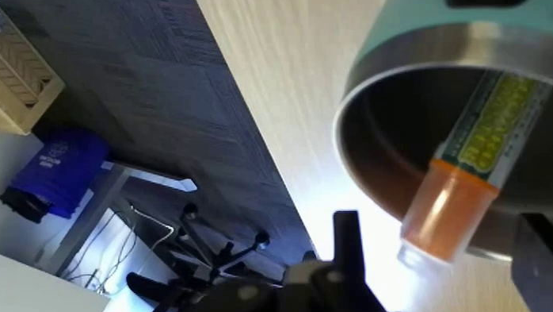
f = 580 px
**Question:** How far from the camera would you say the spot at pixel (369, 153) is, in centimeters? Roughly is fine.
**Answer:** 17 cm

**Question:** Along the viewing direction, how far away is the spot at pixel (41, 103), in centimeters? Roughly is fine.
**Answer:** 221 cm

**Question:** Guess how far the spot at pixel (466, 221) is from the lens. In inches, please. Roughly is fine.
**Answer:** 6 in

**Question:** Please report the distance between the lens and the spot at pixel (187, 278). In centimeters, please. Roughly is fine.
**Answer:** 331 cm

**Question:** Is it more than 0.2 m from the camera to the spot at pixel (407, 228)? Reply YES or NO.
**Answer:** NO

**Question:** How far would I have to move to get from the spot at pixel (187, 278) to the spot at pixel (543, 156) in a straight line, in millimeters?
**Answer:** 3262 mm

